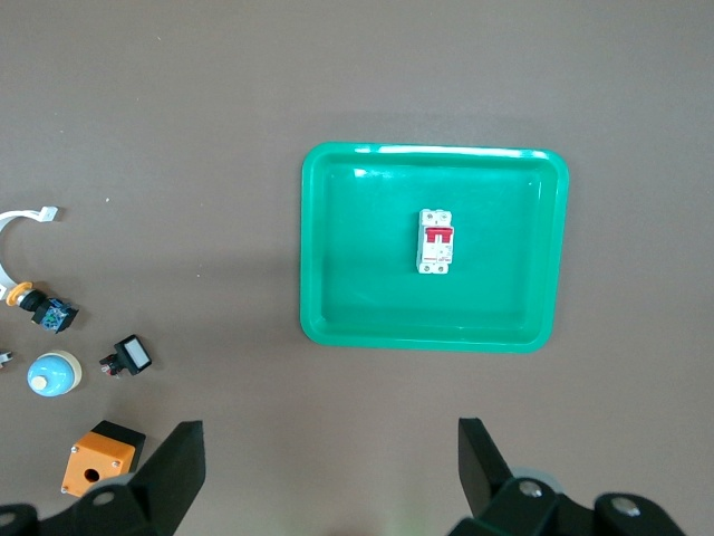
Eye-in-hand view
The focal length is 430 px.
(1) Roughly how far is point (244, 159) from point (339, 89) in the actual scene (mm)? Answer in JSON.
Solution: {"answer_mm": 152}
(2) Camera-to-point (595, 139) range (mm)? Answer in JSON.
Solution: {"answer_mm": 545}
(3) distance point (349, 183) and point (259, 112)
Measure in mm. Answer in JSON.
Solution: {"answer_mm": 148}
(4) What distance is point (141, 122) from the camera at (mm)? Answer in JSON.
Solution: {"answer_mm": 565}
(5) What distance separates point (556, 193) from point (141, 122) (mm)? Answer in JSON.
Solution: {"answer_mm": 544}
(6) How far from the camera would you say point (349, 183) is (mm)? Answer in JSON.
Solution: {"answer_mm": 568}
